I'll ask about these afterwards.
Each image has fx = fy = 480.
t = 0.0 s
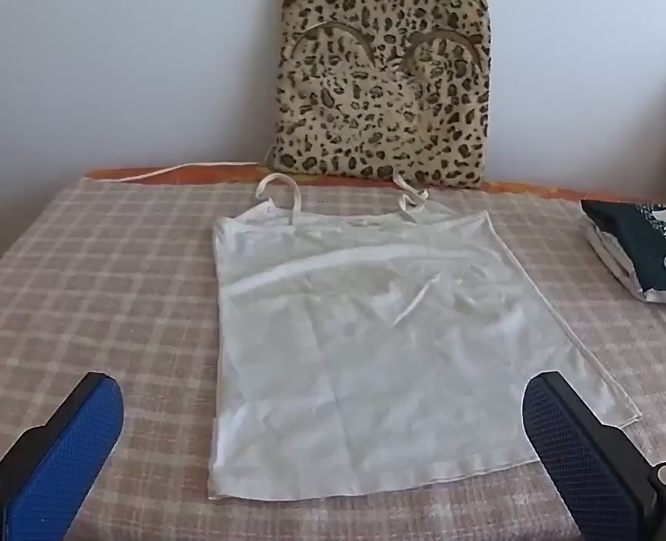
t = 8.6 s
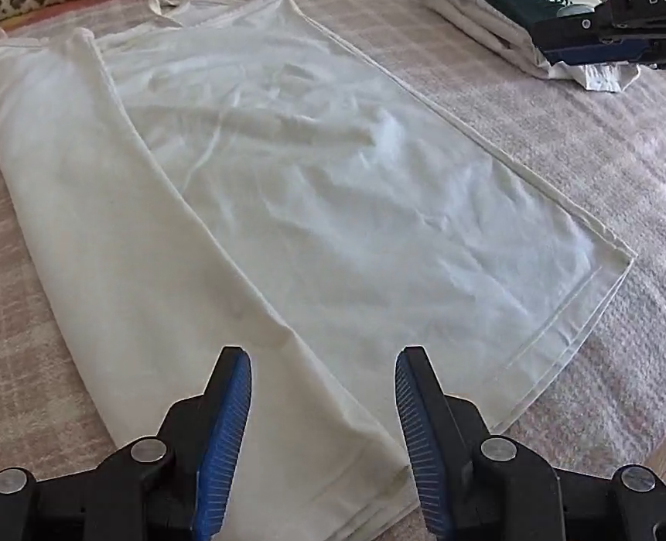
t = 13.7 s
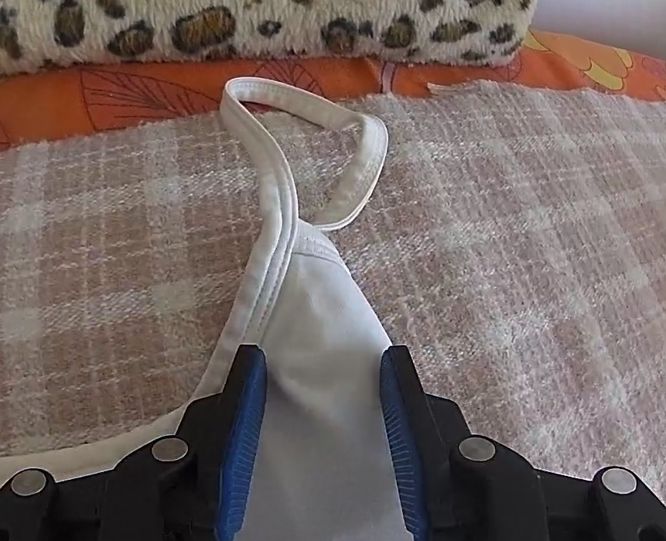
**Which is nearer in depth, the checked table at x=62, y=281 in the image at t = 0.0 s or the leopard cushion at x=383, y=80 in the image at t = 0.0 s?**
the checked table

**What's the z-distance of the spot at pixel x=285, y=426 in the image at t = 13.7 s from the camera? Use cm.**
Approximately 12.0 cm.

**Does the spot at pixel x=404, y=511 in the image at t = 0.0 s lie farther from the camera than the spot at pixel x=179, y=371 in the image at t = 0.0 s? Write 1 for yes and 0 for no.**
0

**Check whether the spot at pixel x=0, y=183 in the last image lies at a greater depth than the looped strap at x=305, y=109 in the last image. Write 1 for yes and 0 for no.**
0

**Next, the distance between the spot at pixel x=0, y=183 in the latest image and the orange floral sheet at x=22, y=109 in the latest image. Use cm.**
Straight line: 4.0 cm.

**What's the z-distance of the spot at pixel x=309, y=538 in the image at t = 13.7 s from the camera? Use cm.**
11.1 cm from the camera.

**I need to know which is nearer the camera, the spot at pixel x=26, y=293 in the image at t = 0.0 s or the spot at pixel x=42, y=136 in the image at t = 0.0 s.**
That would be the spot at pixel x=26, y=293 in the image at t = 0.0 s.

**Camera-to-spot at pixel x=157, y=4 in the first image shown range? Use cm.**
73.6 cm from the camera.

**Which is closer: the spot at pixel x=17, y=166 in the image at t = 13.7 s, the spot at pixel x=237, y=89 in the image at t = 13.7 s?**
The nearer one is the spot at pixel x=17, y=166 in the image at t = 13.7 s.

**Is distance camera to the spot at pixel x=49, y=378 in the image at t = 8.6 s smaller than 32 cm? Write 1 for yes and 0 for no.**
1

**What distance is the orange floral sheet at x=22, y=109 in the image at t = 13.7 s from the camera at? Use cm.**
Close to 15.5 cm.

